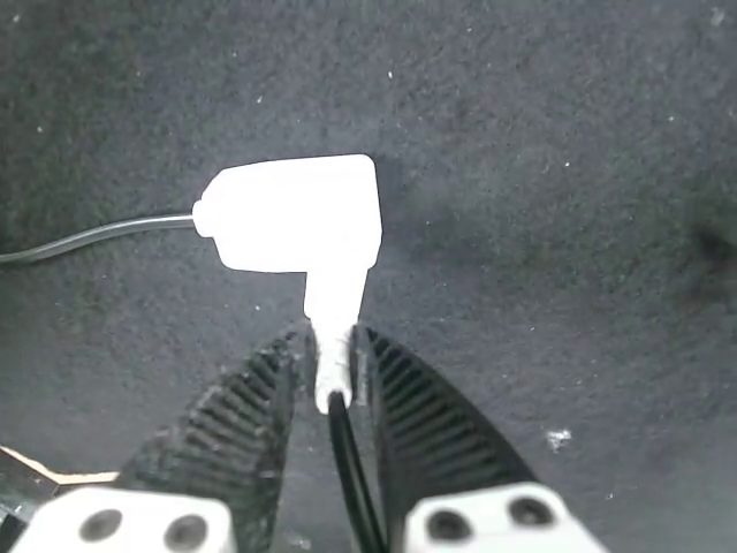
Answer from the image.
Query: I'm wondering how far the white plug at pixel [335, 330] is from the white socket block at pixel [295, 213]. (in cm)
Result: about 3 cm
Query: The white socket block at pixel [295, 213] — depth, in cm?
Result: about 14 cm
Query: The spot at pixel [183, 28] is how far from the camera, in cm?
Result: about 14 cm
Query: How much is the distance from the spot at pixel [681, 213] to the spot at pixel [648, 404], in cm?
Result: about 8 cm
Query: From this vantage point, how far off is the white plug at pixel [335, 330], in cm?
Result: about 14 cm
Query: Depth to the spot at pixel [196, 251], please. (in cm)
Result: about 18 cm
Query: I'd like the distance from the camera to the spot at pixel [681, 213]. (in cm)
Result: about 15 cm
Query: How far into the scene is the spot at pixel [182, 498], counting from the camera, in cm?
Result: about 8 cm
